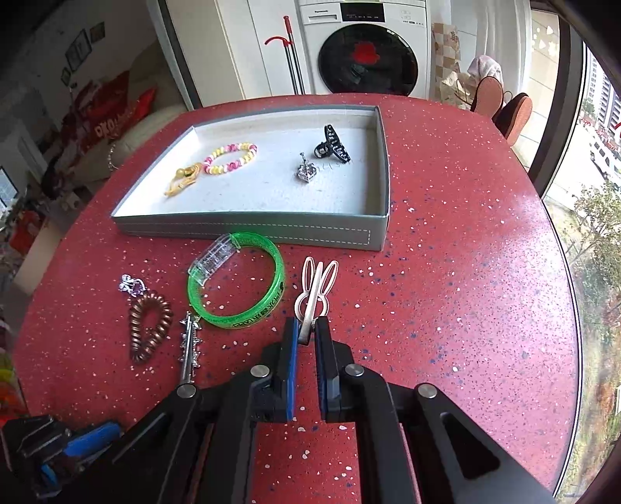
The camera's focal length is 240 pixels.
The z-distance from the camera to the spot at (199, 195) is 24.0 cm.
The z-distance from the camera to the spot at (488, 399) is 9.7 cm.
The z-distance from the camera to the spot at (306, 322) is 12.9 cm.
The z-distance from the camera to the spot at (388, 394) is 6.3 cm.
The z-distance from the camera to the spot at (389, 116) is 29.9 cm.
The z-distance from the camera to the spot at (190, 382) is 13.1 cm.
